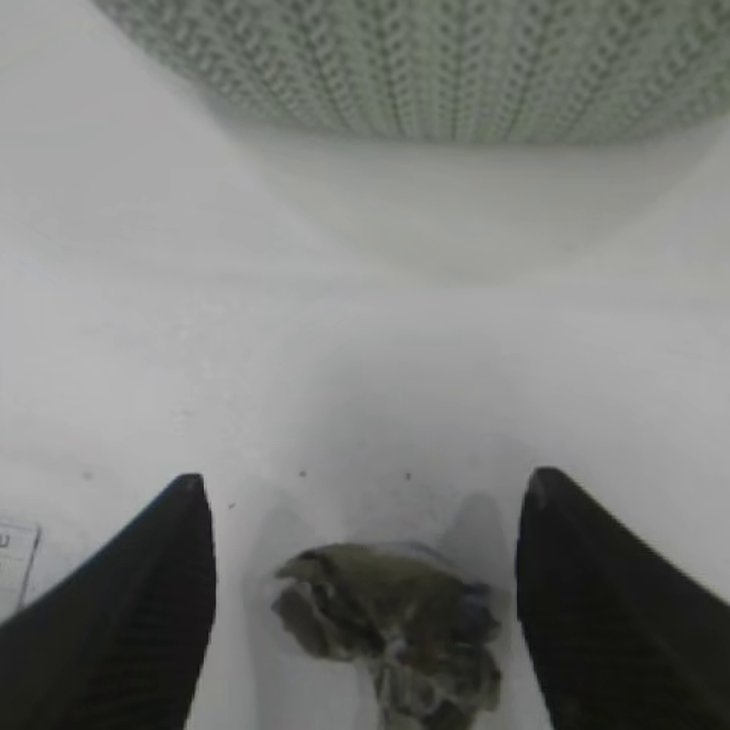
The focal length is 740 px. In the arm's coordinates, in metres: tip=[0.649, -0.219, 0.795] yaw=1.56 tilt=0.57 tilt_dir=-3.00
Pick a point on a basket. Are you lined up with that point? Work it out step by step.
Basket: at (472, 69)
Spot straight below the gripper: (368, 486)
Offset right in the image ≈ 0.017 m
Offset up in the image ≈ 0.061 m
Image right, in the arm's axes = (cos(yaw), sin(yaw)) = (cos(1.56), sin(1.56)) = (0.011, 1.000)
Image up, in the arm's axes = (-sin(yaw), cos(yaw)) = (-1.000, 0.011)
Move = offset right × image right + offset up × image up = 0.017 × (0.011, 1.000) + 0.061 × (-1.000, 0.011) = (-0.061, 0.018) m
Target = tip + move = (0.649, -0.219) + (-0.061, 0.018) = (0.588, -0.201) m
Length of the move = √((-0.061)² + 0.018²) = 0.064 m
Lined up (within 0.02 m)? 0.064 ≥ 0.02, so no
